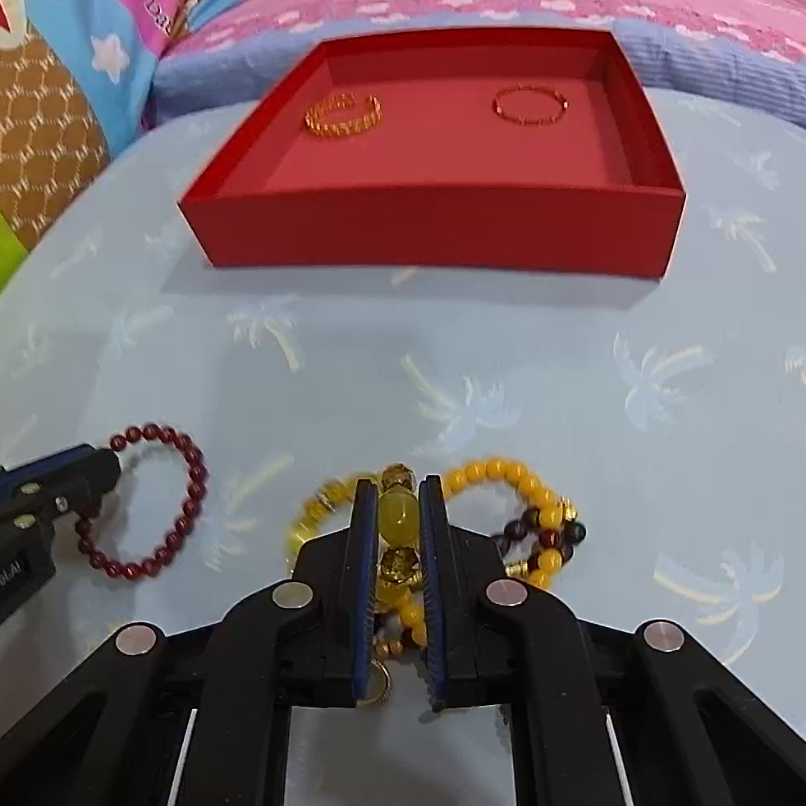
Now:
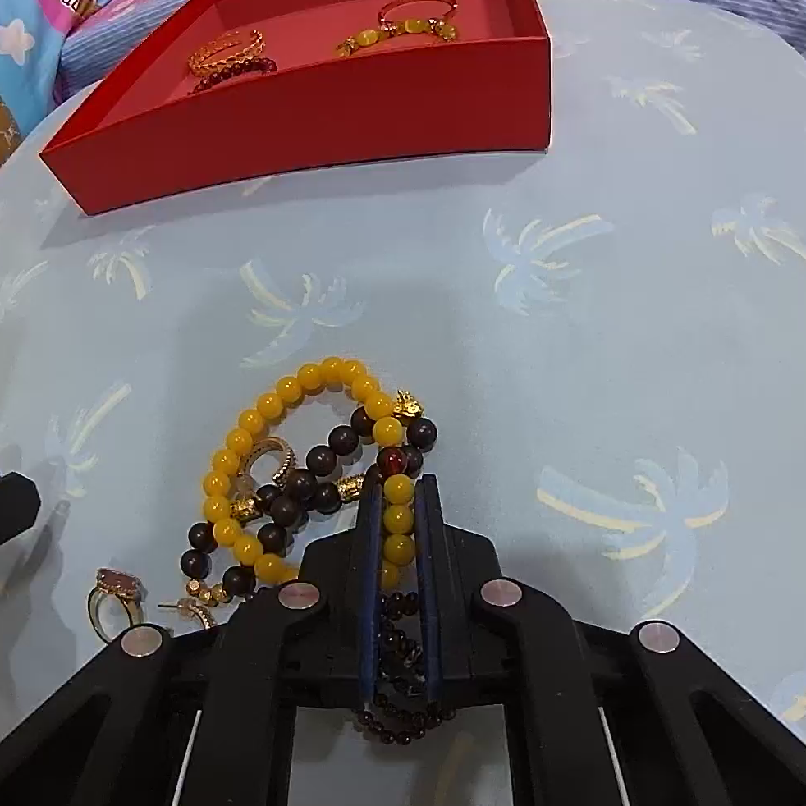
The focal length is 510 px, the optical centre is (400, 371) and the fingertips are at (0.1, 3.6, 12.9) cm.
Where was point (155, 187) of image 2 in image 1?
[295, 257]
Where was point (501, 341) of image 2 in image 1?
[630, 452]
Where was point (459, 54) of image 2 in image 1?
[602, 197]
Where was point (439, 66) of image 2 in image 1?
[584, 205]
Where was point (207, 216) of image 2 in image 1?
[354, 298]
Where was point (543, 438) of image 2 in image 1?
[659, 532]
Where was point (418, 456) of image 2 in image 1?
[569, 549]
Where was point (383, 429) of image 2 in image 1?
[548, 523]
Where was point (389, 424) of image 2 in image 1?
[553, 519]
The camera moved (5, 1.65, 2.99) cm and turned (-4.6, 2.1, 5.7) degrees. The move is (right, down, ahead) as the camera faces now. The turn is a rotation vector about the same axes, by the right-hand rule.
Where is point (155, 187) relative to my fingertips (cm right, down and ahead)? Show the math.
Match in image 1: (295, 257)
Lens distortion: too large to triangulate
Estimated depth ≈ 21.5 cm
Right of the camera ≈ -11.8 cm
Down from the camera ≈ -8.9 cm
From the fingertips = (right, down, depth) − fingertips = (-11.8, -8.9, 21.5) − (0.1, 3.6, 12.9) = (-11.9, -12.5, 8.6) cm
Is that point where the fingertips would close? no
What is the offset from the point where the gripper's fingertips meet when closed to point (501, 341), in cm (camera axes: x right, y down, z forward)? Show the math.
Match in image 1: (630, 452)
Lens distortion: too large to triangulate
Estimated depth ≈ 14.6 cm
Right of the camera = (x − centre x) × depth / focal length = (501 − 400) × 14.6 / 510 = 2.9 cm
Down from the camera = (y − centre y) × depth / focal length = (341 − 371) × 14.6 / 510 = -0.9 cm
From the fingertips = (right, down, depth) − fingertips = (2.9, -0.9, 14.6) − (0.1, 3.6, 12.9) = (2.8, -4.5, 1.7) cm
Is that point where the fingertips would close? no
